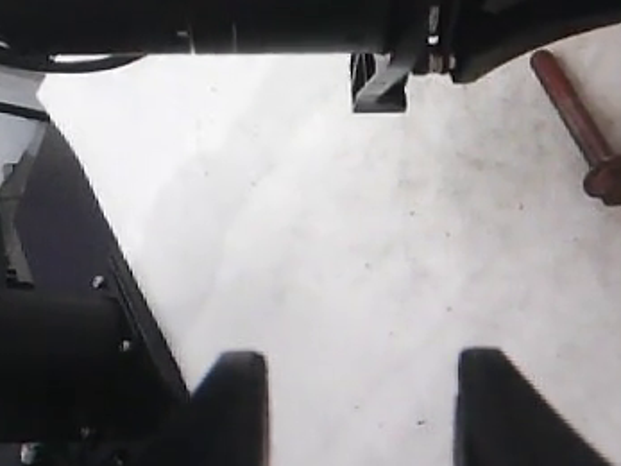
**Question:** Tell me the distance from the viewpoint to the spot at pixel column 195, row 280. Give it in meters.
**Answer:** 0.560 meters

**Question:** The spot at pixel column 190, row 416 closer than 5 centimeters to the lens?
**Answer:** no

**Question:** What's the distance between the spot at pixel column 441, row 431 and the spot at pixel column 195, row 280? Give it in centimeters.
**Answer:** 23.7 centimeters

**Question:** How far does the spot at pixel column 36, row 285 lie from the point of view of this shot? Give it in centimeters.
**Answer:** 80.5 centimeters

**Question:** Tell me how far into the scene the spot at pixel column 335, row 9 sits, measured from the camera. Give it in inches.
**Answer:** 8.4 inches

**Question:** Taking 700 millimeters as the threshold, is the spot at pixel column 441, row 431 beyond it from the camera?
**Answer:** no

